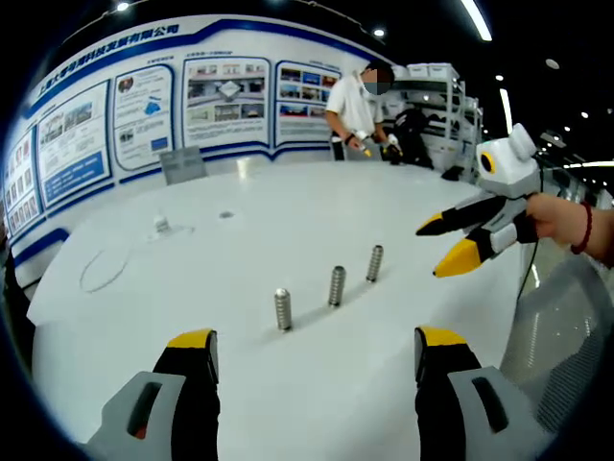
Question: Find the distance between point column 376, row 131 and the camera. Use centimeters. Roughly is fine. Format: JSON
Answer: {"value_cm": 150}

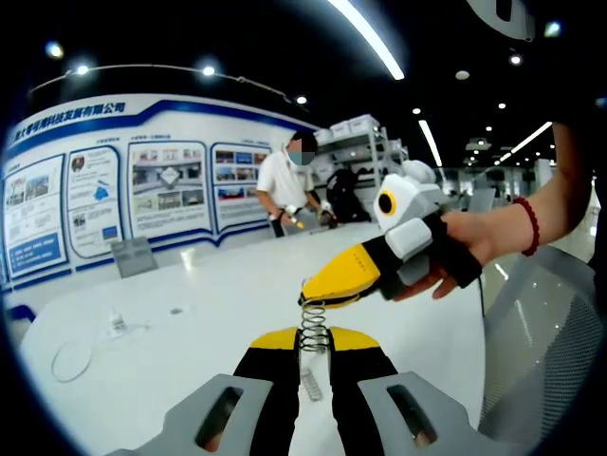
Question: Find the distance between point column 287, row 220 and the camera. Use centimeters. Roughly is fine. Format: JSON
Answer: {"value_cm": 147}

